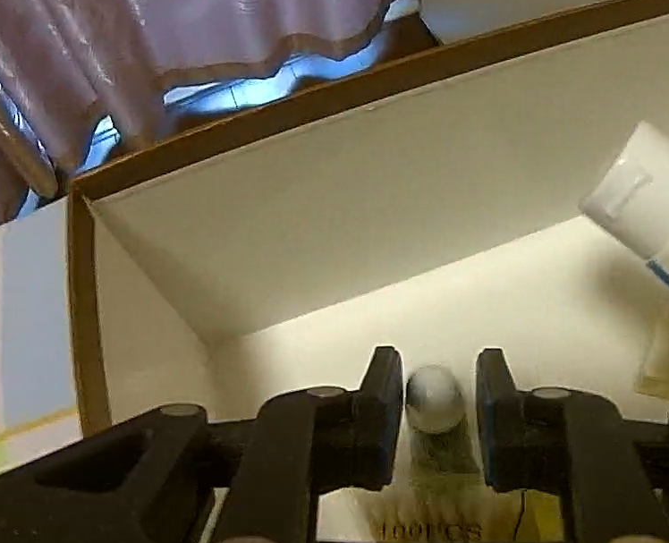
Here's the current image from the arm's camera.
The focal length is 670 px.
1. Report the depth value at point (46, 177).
Around 130.1cm.
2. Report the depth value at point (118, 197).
Around 17.6cm.
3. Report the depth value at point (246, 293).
Around 23.9cm.
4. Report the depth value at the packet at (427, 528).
Around 21.5cm.
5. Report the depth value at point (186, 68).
Around 131.4cm.
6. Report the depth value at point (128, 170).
Around 17.4cm.
